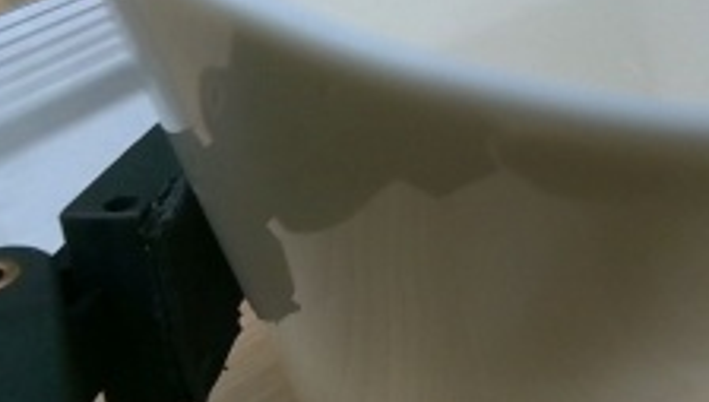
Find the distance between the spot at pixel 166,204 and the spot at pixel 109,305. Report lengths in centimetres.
They're about 1.2 cm apart.

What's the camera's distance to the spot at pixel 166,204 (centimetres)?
About 8.0 cm.

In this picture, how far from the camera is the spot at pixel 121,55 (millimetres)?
267 mm or so.

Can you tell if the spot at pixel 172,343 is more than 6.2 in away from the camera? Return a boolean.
False

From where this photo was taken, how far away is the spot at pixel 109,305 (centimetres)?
It's 8.1 cm away.

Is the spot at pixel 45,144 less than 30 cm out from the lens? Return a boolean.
True

